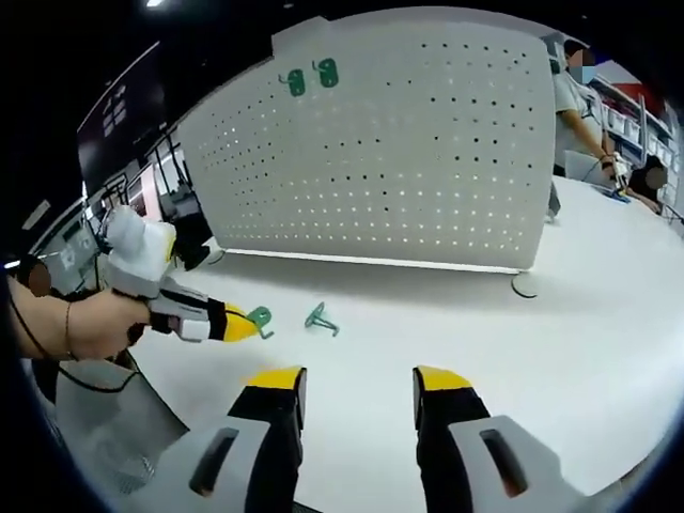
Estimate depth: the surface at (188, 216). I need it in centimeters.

217.4 centimeters.

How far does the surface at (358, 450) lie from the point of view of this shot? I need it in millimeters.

159 millimeters from the camera.

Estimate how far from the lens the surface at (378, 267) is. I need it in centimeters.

Looks like 38.3 centimeters.

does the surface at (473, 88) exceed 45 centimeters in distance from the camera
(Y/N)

N

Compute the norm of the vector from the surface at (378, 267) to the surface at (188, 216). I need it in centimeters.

I'd say 280.7 centimeters.

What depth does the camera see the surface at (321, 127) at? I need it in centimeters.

About 27.9 centimeters.

